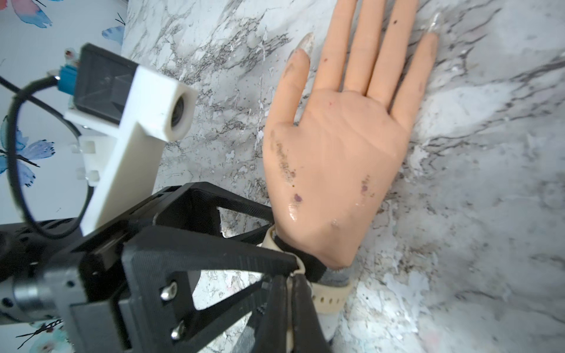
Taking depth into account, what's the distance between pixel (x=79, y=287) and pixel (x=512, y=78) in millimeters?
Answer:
224 millimeters
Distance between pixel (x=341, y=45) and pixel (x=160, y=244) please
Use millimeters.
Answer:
136 millimeters
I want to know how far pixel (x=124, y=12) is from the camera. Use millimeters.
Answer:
552 millimeters
